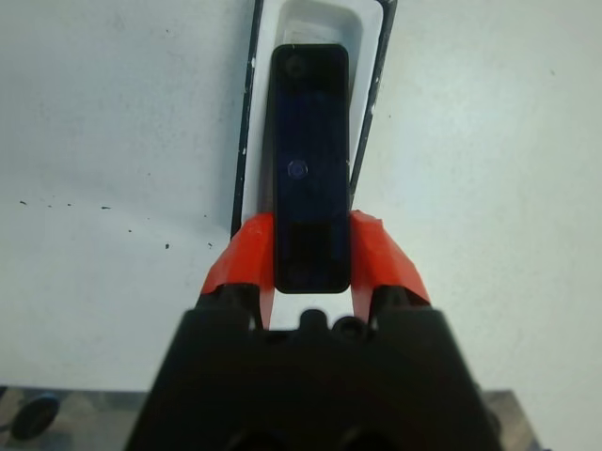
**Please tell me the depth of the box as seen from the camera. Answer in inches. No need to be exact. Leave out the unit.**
4

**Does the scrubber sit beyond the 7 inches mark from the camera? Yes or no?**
Not in the image

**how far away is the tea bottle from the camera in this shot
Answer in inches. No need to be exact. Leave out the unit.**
No tea bottle in this image

